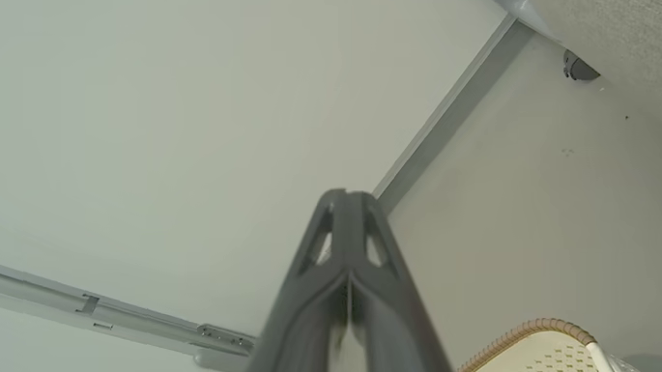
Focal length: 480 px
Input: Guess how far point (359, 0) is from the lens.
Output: 76.3 cm
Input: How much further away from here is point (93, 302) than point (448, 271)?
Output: 20.8 cm
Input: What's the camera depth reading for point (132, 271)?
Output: 101.9 cm
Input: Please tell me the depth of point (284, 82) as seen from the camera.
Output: 82.7 cm
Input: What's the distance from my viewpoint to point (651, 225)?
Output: 53.3 cm
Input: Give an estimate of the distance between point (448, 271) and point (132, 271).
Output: 66.3 cm
